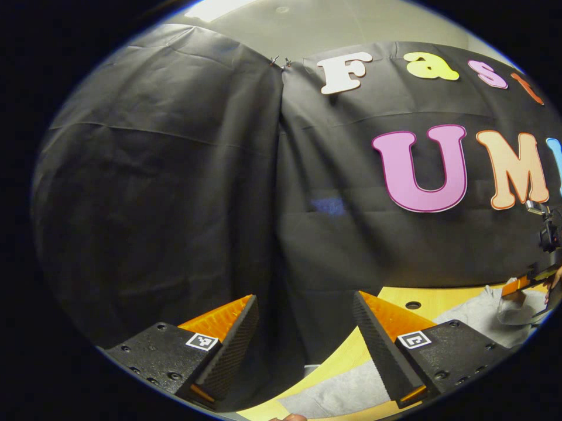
* **sensor-to-point at (457, 247) distance:** 15.6 inches
* **closer to camera (the point at (360, 142) vs the point at (168, 204)):** the point at (168, 204)
* **Distance (the point at (267, 211), the point at (184, 103)):** 18.3 inches
* **depth at the point at (267, 211):** 24.8 inches
* **estimated 3D distance, the point at (457, 247) to the point at (168, 204):** 32.4 inches
* **the point at (199, 185) depth:** 16.4 inches
* **depth at the point at (314, 128):** 27.1 inches
